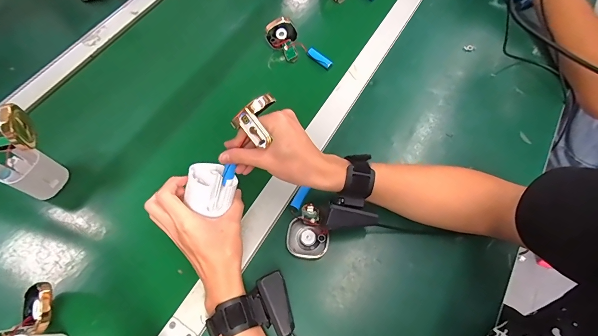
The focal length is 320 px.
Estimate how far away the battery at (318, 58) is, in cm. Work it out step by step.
Edge pixels: (308, 49), (331, 66)
Real size ≈ 5.1 cm
Apparent size = sqrt((331 - 308)^2 + (66 - 49)^2) = 29 px
Distance from the camera = focal length * real size / apparent size = 320 * 5.1 / 29 = 56.3 cm
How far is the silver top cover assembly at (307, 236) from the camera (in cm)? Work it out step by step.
Edge pixels: (286, 238), (329, 238)
Real size ≈ 5.7 cm
Apparent size = 329 - 286 = 43 px
Distance from the camera = focal length * real size / apparent size = 320 * 5.7 / 43 = 42.4 cm
